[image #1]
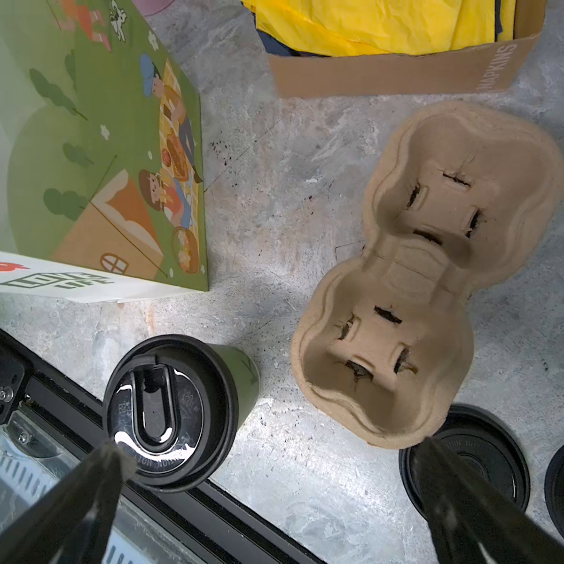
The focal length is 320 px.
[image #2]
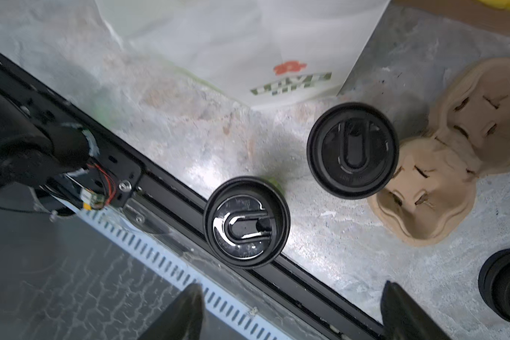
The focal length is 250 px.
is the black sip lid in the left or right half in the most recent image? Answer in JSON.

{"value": "right"}

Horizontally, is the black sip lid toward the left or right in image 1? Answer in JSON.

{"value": "left"}

